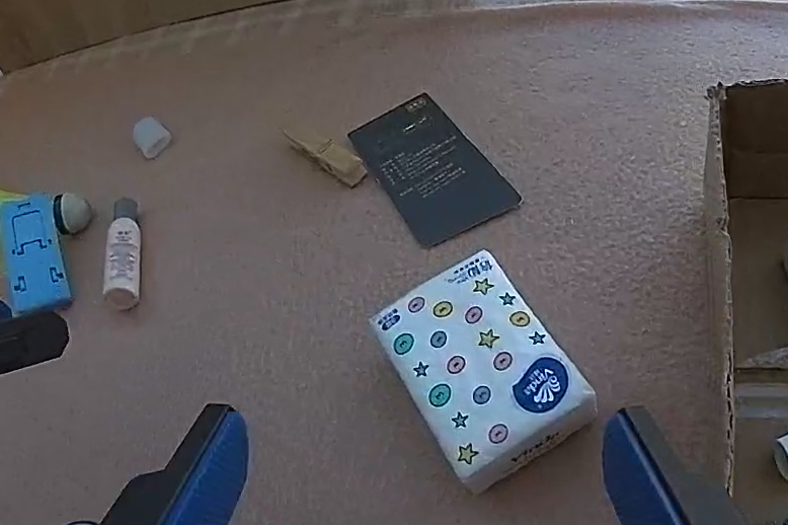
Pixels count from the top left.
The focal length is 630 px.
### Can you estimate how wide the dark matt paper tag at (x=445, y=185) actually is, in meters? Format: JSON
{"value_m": 0.05}

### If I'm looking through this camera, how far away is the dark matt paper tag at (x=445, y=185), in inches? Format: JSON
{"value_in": 12}

